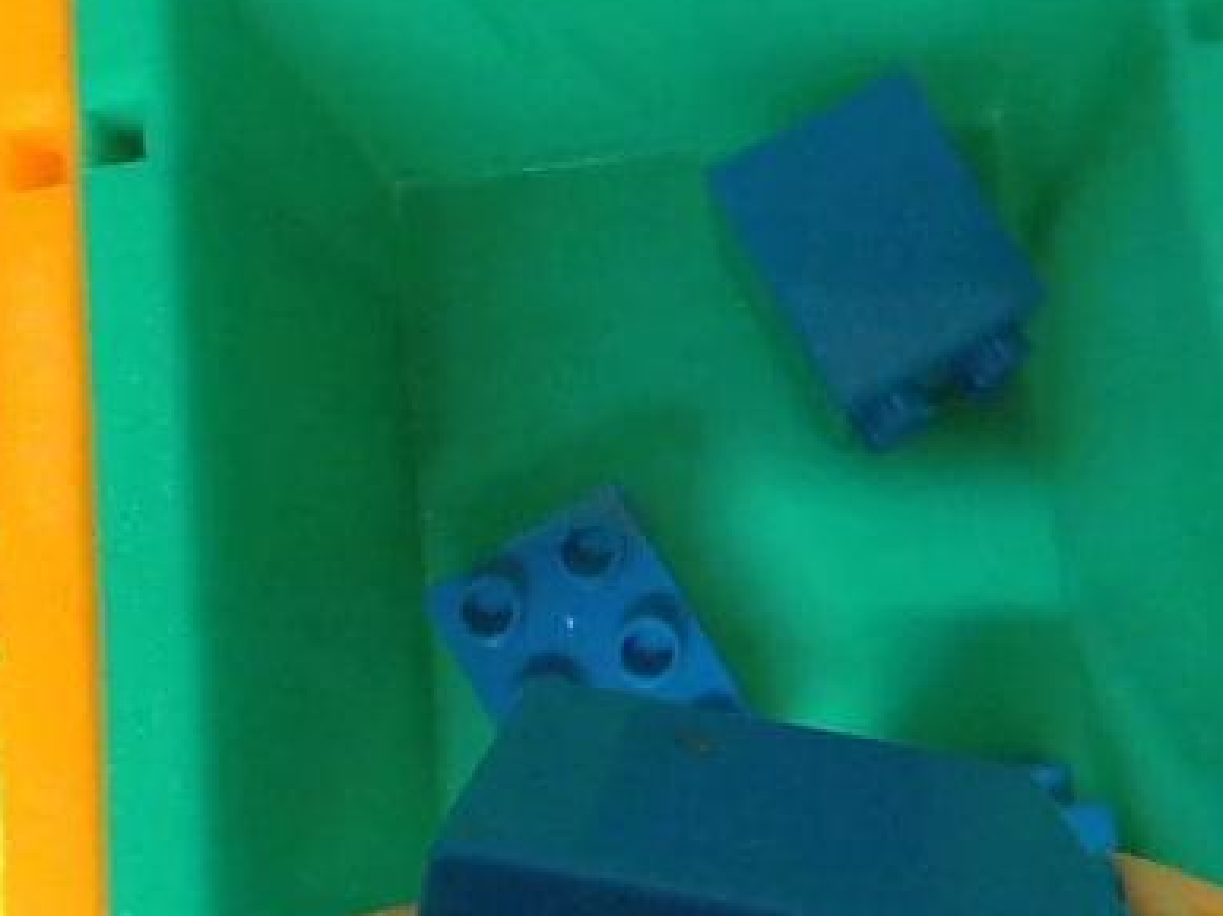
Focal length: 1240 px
For a grab at the centre of this view, which way should the robot correct to get the blue lego at pixel (898, 277), left or right?
Right
Splitting the image down the middle, would the left piece hold less or more of the blue lego at pixel (898, 277) than the right piece?
Less
